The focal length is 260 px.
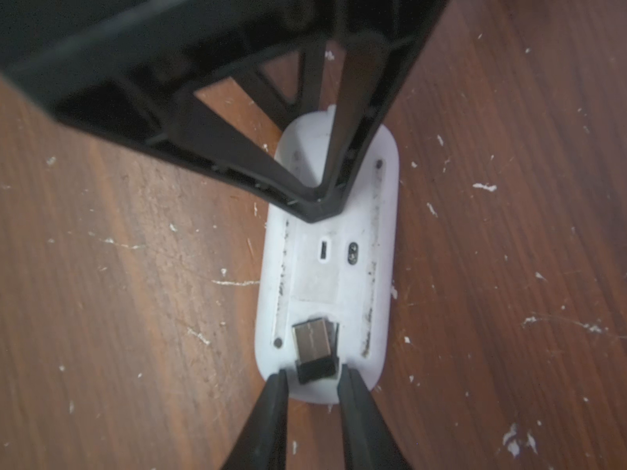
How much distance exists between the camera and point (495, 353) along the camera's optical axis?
5.20 inches

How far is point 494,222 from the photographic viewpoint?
13.9 centimetres

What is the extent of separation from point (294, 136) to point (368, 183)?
0.119 ft

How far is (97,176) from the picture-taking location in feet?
0.413

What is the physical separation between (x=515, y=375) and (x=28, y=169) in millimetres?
256

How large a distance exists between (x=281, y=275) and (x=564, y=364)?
148 mm

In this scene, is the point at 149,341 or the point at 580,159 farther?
the point at 580,159

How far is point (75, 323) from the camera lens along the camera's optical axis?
0.118m

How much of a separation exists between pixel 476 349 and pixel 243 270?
0.119 meters

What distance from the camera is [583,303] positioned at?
0.139 meters

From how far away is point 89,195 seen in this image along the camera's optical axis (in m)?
0.125

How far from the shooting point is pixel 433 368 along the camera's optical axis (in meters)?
0.129

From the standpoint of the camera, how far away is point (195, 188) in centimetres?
12.8

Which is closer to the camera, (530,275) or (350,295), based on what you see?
(350,295)

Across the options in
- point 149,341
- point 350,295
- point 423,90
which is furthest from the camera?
point 423,90

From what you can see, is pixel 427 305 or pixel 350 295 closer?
pixel 350 295

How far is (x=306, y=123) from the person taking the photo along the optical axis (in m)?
0.113

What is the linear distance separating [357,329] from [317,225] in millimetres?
39

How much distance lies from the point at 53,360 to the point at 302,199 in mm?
134

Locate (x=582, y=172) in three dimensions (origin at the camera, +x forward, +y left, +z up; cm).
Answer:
(14.6, -14.5, 3.2)

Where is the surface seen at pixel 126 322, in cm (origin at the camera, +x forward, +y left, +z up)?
(12.0, 8.7, -3.8)

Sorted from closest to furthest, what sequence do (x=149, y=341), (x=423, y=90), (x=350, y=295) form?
1. (x=350, y=295)
2. (x=149, y=341)
3. (x=423, y=90)

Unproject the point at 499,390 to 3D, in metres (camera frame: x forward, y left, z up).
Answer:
(0.130, -0.090, -0.071)
